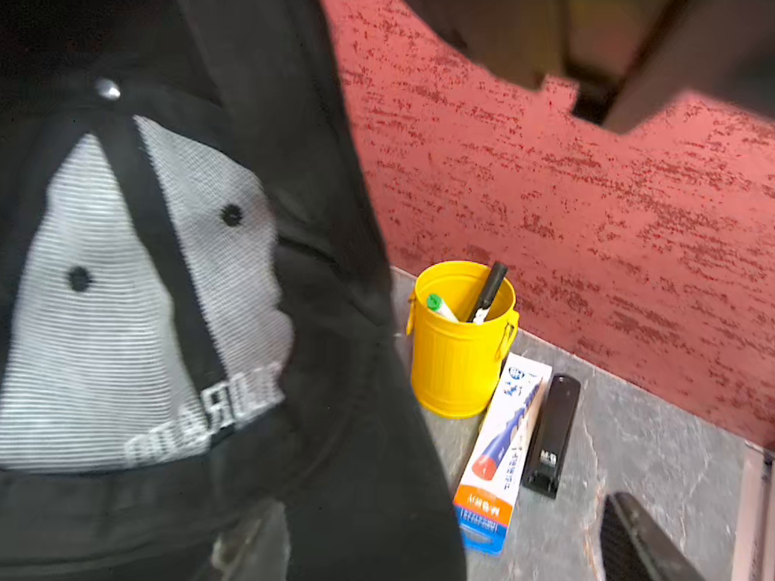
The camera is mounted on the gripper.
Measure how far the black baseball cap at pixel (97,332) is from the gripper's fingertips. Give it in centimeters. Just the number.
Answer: 17.0
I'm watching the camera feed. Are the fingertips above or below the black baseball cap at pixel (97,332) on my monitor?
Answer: below
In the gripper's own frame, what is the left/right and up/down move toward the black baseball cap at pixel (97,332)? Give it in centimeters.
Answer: 13.5 to the left, 3.3 down
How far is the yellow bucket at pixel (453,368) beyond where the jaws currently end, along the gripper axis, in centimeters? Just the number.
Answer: 31.0
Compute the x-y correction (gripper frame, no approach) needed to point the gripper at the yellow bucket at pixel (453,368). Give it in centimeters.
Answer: 0.9 to the right, 23.3 down
